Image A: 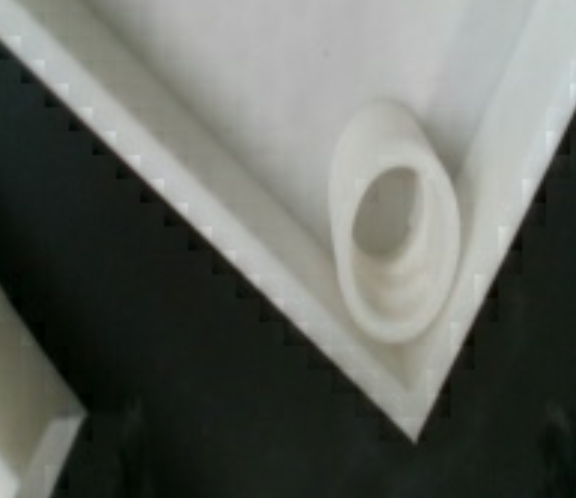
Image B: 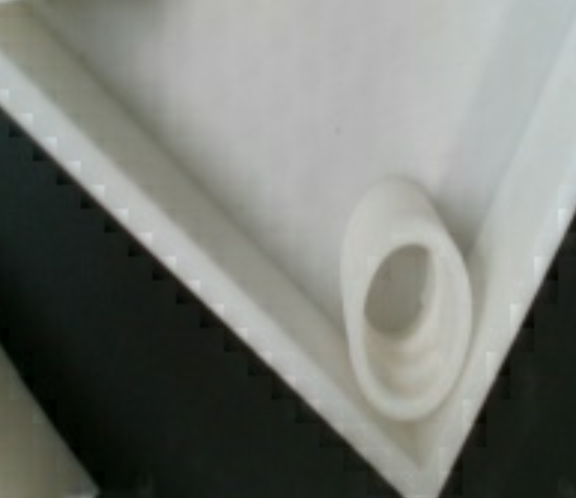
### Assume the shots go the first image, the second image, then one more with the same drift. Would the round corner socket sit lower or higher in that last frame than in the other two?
lower

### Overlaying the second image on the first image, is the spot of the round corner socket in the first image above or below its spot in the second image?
above

